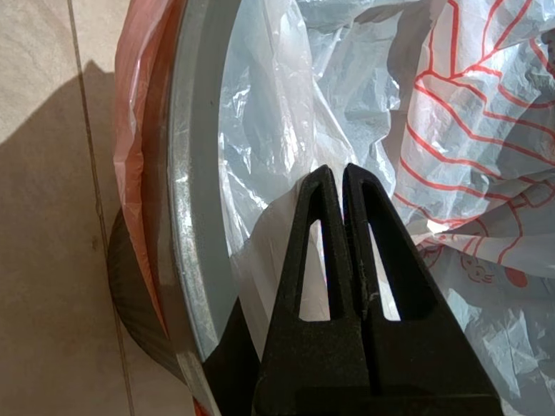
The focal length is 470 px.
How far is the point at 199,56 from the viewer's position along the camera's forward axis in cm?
10.3

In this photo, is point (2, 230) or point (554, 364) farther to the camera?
point (2, 230)

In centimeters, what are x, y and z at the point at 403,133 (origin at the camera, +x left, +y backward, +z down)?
(-5.8, -21.4, -3.5)

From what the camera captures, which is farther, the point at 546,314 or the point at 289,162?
the point at 546,314

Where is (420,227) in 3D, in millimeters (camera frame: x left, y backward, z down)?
(-75, -241, 10)

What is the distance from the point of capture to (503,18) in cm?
19.1

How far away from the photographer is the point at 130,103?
10.6 centimetres

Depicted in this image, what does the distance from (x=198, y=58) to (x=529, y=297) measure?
0.645 feet

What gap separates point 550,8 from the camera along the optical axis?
0.192 m

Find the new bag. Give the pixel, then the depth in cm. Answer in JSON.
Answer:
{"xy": [481, 118], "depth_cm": 21.5}

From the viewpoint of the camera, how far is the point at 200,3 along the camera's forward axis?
105mm

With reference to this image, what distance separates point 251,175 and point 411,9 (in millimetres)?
114

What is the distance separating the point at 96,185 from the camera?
1.188 ft

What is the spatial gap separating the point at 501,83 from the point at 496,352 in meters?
0.127

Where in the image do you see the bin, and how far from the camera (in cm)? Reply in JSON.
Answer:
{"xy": [124, 280], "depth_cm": 32.1}

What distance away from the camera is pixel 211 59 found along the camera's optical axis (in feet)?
0.347

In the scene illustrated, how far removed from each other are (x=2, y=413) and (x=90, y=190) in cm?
15.9

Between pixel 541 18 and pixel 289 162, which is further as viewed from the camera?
pixel 541 18

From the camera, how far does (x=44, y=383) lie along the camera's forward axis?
316 mm
